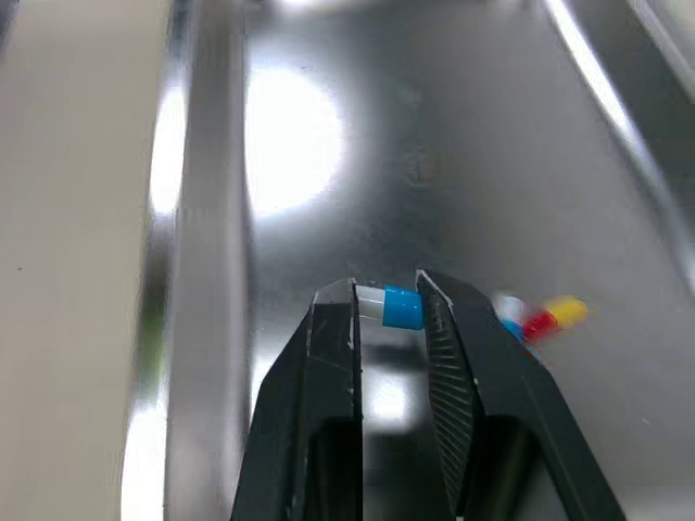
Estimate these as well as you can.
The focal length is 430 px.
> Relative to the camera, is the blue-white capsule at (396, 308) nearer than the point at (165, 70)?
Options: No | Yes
Yes
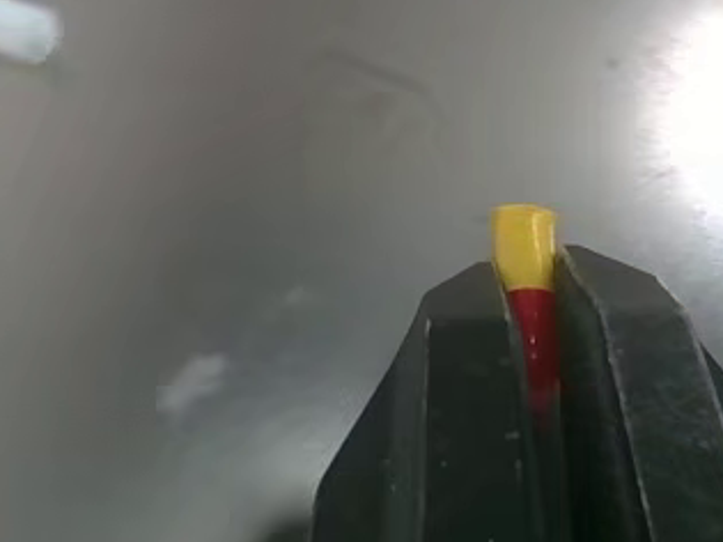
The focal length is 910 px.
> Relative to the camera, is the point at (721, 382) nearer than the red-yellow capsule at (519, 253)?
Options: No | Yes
Yes
